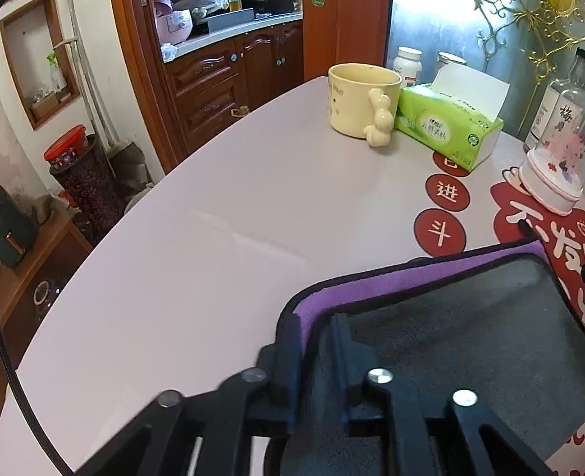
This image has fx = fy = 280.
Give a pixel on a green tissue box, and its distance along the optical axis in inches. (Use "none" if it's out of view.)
x=448, y=127, 11.2 in

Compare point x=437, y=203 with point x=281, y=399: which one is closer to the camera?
point x=281, y=399

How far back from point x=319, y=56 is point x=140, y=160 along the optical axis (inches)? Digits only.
25.2

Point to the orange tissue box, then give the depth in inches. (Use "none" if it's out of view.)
none

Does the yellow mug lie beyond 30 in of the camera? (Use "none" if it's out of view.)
no

